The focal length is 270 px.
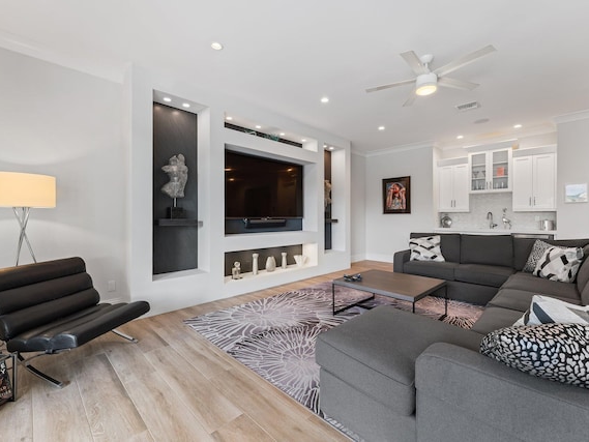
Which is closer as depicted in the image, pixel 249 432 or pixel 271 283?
pixel 249 432

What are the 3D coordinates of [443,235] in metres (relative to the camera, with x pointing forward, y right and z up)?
(4.35, 2.37, -0.23)

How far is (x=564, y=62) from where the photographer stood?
116 inches

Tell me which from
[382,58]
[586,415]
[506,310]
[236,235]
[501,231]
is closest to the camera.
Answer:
[586,415]

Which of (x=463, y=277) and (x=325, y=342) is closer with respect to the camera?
(x=325, y=342)

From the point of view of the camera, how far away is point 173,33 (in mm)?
2493

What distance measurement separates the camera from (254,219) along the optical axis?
14.8 feet

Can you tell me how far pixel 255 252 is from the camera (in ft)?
15.5

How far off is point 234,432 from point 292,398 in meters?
0.41

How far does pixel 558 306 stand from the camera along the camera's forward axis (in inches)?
43.2

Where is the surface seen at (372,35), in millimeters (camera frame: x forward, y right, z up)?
(2506, 710, 1693)

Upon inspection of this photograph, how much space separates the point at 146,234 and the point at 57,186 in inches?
38.6

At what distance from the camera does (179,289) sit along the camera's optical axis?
3.35m

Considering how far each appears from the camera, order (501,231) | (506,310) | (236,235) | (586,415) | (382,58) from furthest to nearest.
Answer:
(501,231) > (236,235) > (382,58) > (506,310) > (586,415)

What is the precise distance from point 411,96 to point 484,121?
2746 millimetres

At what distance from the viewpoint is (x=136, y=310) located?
2368 mm

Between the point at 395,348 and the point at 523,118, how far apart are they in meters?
5.22

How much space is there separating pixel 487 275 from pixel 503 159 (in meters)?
3.17

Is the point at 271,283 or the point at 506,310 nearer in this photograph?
the point at 506,310

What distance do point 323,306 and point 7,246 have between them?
330 cm

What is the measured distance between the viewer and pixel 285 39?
2567mm

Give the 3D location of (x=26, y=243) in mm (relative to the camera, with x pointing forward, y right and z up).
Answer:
(2698, -2646, -226)

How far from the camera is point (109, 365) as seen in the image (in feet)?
6.93
